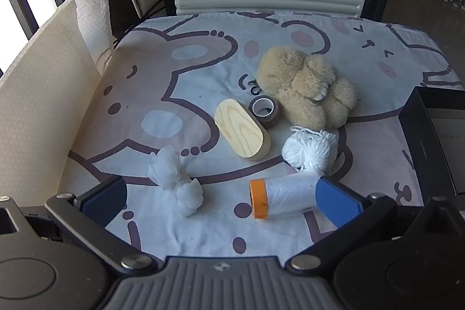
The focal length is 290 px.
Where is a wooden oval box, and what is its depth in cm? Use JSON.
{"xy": [242, 134], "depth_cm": 35.9}
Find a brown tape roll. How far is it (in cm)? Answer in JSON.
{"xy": [264, 110], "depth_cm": 39.0}
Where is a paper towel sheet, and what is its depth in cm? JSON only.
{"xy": [30, 108], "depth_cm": 32.5}
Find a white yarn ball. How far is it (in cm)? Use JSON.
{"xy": [310, 150], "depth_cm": 32.5}
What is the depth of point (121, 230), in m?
0.314
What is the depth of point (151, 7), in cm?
61.3
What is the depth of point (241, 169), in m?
0.358
